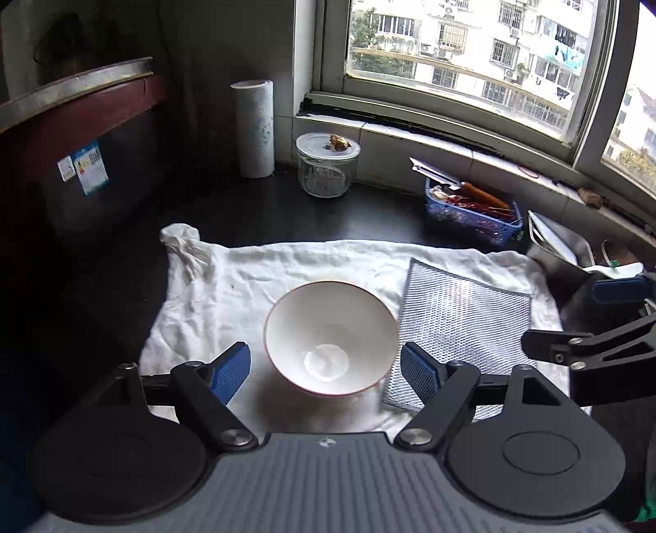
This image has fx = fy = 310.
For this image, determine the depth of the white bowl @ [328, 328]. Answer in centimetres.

roughly 29.8cm

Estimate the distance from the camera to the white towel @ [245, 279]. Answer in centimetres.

roughly 37.3cm

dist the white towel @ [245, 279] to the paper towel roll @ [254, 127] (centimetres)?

roughly 27.9cm

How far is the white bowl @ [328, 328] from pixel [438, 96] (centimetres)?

roughly 48.6cm

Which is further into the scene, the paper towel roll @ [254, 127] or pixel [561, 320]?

the paper towel roll @ [254, 127]

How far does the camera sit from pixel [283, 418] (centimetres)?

roughly 26.0cm

